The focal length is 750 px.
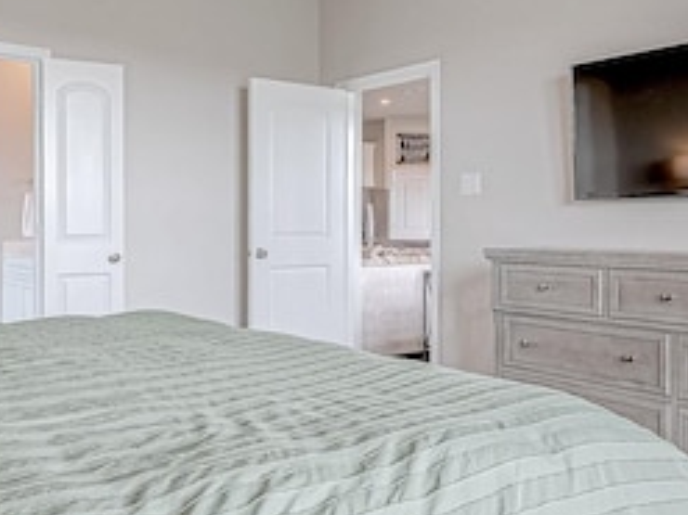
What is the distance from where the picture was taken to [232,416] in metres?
1.34

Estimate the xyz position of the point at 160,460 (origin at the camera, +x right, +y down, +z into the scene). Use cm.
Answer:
(-28, 30, 110)

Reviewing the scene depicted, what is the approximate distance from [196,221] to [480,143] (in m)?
1.81

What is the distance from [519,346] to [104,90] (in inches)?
105

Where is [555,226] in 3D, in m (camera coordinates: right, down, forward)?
(1.04, -0.17, 4.07)

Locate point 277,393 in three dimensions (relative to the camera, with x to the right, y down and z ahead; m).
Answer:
(-0.15, 0.27, 1.51)

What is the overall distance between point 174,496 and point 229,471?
4.0 inches

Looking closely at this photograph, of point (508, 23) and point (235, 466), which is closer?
point (235, 466)

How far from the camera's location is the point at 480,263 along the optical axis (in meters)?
4.40

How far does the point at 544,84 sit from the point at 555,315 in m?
1.31

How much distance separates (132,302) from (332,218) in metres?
1.50

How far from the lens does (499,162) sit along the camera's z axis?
14.1 ft

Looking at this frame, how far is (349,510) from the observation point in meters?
0.99

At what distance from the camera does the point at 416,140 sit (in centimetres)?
864

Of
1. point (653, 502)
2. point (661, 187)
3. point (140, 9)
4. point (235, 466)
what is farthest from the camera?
point (140, 9)

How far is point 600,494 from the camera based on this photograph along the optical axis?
4.10 ft

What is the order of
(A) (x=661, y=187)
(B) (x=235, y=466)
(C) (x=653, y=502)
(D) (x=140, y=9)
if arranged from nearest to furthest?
1. (B) (x=235, y=466)
2. (C) (x=653, y=502)
3. (A) (x=661, y=187)
4. (D) (x=140, y=9)

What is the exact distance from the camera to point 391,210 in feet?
28.8

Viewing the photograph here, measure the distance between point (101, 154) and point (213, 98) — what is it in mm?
943

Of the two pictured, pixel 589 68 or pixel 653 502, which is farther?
pixel 589 68

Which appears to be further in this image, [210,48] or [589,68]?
[210,48]

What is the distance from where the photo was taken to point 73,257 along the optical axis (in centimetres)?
411

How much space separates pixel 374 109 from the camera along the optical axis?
8.27 meters
